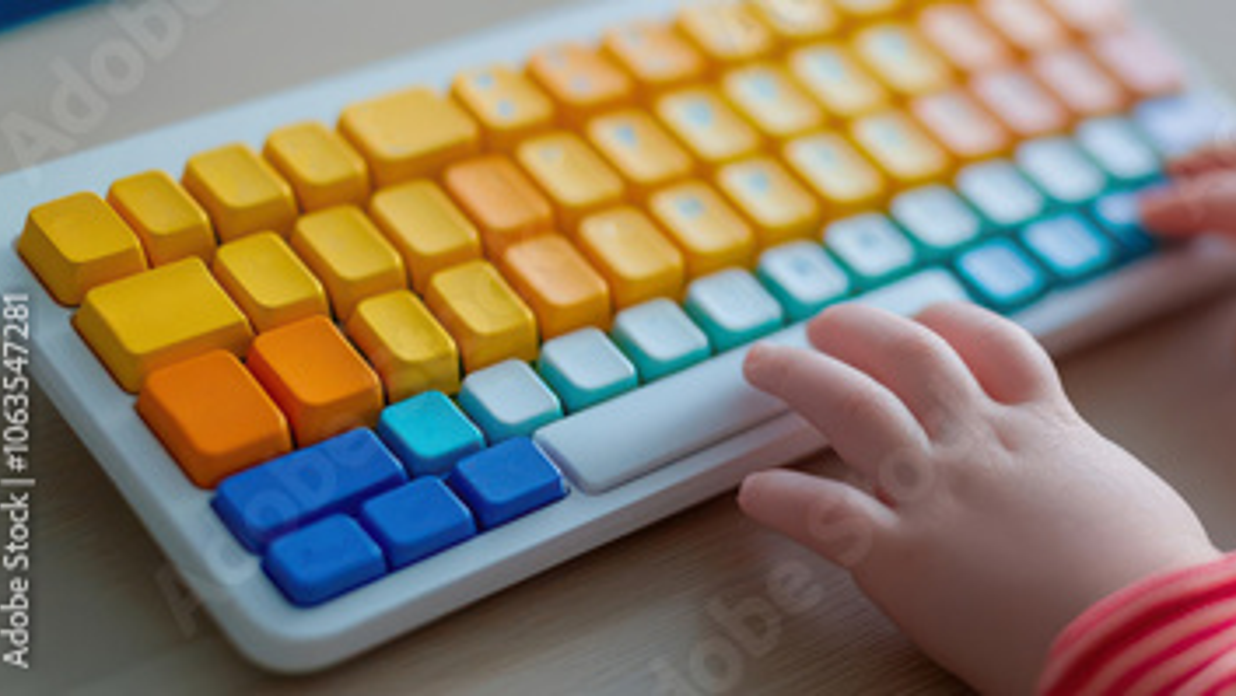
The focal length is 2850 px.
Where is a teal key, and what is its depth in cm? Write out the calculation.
Pixel: (428, 435)
Edges: (379, 421), (484, 445)
Apparent size = √((484 - 379)² + (445 - 421)²) = 108 px
True size ≈ 1.9 cm
Depth = focal length × true size / apparent size = 2850 × 1.9 / 108 = 50.1 cm
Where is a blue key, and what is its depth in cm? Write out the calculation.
Pixel: (306, 487)
Edges: (222, 519), (393, 456)
Apparent size = √((393 - 222)² + (519 - 456)²) = 182 px
True size ≈ 3.1 cm
Depth = focal length × true size / apparent size = 2850 × 3.1 / 182 = 48.5 cm
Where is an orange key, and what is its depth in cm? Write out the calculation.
Pixel: (211, 417)
Edges: (148, 382), (285, 452)
Apparent size = √((285 - 148)² + (452 - 382)²) = 154 px
True size ≈ 2.6 cm
Depth = focal length × true size / apparent size = 2850 × 2.6 / 154 = 48.1 cm
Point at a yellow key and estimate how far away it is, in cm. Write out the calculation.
Pixel: (159, 320)
Edges: (78, 330), (236, 309)
Apparent size = √((236 - 78)² + (330 - 309)²) = 159 px
True size ≈ 2.8 cm
Depth = focal length × true size / apparent size = 2850 × 2.8 / 159 = 50.2 cm
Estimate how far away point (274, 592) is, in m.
0.475
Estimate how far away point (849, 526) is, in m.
0.498
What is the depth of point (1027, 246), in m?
0.570
